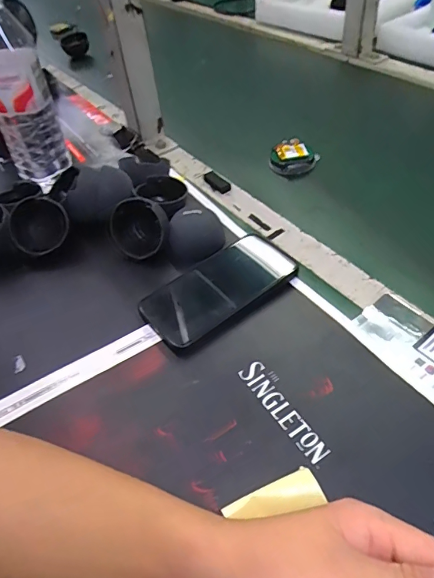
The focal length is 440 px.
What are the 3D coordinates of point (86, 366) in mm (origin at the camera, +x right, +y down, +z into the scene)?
(-112, 67, 376)

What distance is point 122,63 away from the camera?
0.58 m

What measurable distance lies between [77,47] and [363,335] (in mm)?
868

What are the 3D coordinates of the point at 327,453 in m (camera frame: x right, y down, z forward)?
(0.078, 0.116, 0.309)

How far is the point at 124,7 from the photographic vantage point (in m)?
0.51

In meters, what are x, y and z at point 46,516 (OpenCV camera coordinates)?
(-0.092, 0.122, 0.236)

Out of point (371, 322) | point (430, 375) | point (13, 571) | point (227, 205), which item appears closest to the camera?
point (13, 571)

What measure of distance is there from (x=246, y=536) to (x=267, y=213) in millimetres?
349

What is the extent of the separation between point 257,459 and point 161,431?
0.07 metres

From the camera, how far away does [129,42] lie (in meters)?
0.56

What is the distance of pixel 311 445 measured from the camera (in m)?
0.31

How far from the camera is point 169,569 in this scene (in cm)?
22.0

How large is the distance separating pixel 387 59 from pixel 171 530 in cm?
82.7

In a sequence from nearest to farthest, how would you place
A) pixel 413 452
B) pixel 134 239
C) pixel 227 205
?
1. pixel 413 452
2. pixel 134 239
3. pixel 227 205

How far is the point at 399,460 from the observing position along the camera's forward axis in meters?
0.30

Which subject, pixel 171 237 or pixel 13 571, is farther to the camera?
pixel 171 237

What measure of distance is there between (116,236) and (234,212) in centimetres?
14.1

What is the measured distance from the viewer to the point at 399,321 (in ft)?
1.23

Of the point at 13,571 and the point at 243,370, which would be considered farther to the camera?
the point at 243,370

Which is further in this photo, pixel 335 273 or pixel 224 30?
pixel 224 30

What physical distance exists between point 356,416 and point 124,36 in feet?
1.70

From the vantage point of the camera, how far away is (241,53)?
98.3cm

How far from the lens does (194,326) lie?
0.39 m
